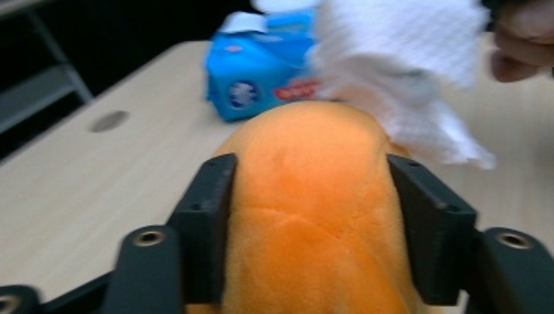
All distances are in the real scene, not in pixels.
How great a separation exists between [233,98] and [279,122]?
0.241 m

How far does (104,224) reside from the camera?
0.280 m

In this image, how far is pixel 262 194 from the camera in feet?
0.284

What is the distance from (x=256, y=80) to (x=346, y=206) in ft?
0.846

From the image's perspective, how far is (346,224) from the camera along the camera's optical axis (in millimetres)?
81

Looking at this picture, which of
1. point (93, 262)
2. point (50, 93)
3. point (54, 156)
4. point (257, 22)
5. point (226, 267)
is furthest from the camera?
point (50, 93)

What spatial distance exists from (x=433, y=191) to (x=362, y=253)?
0.022 metres

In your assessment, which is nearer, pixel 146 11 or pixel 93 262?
pixel 93 262

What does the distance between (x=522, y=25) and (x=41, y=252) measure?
35.3 centimetres

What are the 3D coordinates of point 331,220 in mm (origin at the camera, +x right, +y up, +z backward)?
(13, -15, -81)

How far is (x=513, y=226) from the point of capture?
19.3 centimetres

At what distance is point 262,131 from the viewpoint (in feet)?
0.331

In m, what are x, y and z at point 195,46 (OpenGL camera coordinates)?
(-0.145, 0.197, -0.589)

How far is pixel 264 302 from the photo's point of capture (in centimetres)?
7.4

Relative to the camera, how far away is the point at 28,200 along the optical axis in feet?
1.103

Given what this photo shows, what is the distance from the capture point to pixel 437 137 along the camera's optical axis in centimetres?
11.9

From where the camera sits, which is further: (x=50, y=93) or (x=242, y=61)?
(x=50, y=93)

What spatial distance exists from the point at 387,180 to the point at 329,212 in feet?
0.067

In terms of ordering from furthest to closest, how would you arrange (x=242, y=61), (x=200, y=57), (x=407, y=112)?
(x=200, y=57), (x=242, y=61), (x=407, y=112)

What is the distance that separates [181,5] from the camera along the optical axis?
133.9 centimetres

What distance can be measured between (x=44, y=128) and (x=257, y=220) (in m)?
2.177

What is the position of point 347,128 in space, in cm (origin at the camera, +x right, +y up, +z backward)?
(2.1, 0.8, -9.7)

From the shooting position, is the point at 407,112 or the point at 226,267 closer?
the point at 226,267
